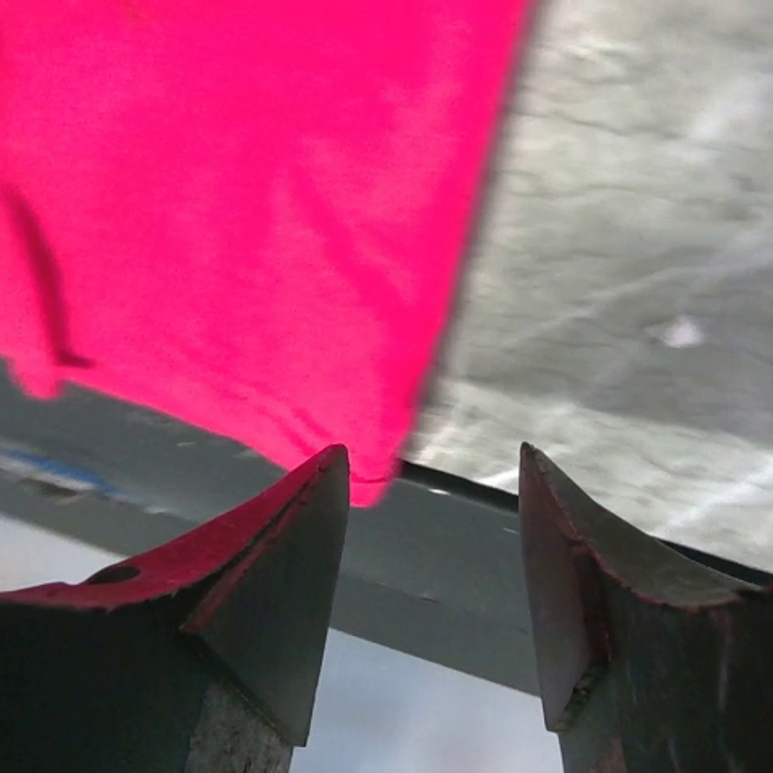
Question: left or right of the jaws: the pink cloth near 200,208
Answer: left

